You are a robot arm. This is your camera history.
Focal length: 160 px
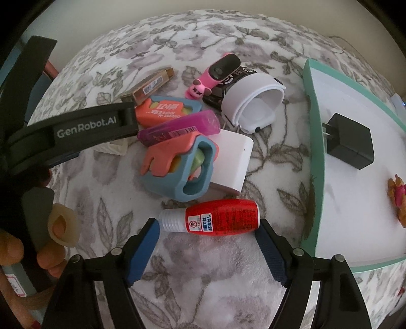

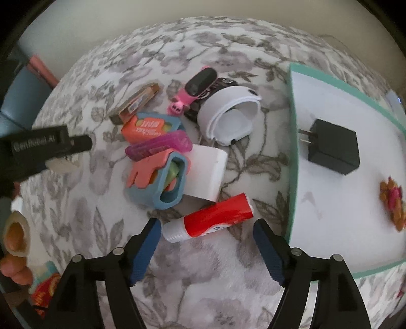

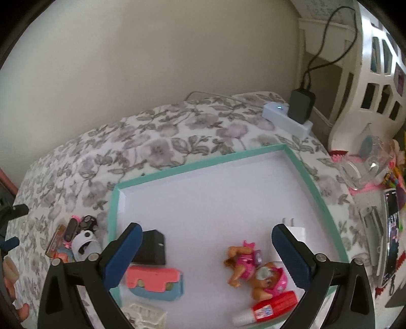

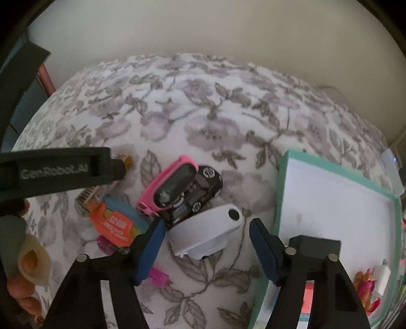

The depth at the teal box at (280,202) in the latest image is 12.9 centimeters.
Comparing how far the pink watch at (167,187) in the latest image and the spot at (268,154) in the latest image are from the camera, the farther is the spot at (268,154) in the latest image.
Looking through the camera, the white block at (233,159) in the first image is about 10.7 centimeters away.
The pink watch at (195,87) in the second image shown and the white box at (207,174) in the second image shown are 8.2 centimeters apart.
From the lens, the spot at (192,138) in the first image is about 8.5 centimeters away.
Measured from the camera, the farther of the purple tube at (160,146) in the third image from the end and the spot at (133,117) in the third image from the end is the spot at (133,117) in the third image from the end.
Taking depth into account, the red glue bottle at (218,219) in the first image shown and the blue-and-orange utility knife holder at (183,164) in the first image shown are 4.5 centimeters apart.
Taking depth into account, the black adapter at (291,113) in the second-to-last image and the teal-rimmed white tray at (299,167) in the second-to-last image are 13.2 centimeters apart.
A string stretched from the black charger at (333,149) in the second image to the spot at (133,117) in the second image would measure 20.6 centimeters.
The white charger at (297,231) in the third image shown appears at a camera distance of 15.1 centimeters.
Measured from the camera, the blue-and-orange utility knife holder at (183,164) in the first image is 8.5 centimeters away.
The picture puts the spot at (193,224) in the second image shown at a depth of 11.5 centimeters.
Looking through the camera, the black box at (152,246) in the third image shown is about 16.1 centimeters away.
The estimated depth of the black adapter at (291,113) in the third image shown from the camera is 26.5 centimeters.
